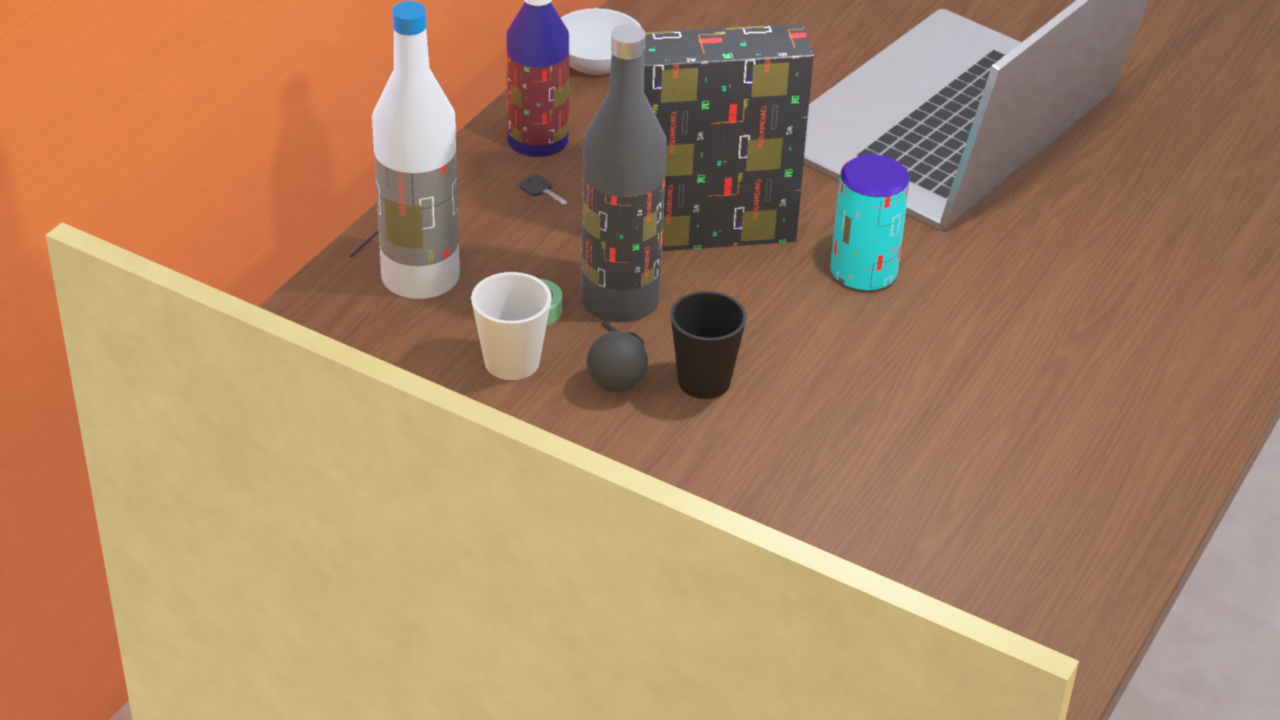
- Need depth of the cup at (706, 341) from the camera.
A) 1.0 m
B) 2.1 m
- B)
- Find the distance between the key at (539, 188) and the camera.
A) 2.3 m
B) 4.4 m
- A)
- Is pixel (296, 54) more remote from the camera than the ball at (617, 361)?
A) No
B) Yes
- B)
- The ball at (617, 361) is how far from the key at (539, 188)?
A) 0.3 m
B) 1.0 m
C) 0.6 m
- A)
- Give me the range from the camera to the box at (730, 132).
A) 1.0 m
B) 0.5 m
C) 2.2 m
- C)
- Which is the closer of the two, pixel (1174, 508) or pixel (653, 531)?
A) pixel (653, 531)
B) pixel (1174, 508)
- A)
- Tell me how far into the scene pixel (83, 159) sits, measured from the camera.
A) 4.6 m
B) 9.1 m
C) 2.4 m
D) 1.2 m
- C)
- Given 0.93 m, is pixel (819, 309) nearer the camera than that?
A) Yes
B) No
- B)
